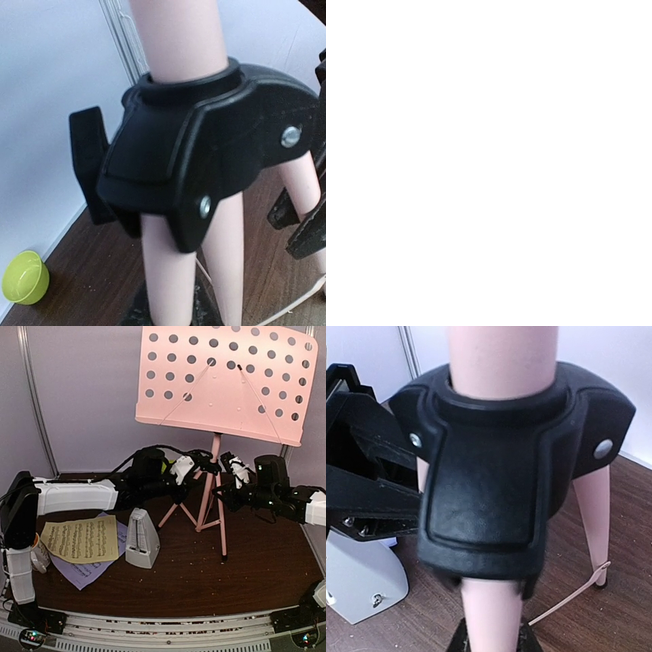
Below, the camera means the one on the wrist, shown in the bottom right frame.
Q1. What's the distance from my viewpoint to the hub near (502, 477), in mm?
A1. 39 millimeters.

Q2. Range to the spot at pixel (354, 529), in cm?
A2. 12.0 centimeters.

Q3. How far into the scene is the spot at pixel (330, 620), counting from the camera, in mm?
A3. 301 millimeters.

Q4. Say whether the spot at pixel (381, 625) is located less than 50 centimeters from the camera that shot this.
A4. Yes.

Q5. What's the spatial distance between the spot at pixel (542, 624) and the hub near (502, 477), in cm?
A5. 30.7 centimeters.

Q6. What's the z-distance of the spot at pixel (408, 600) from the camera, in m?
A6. 0.323 meters.

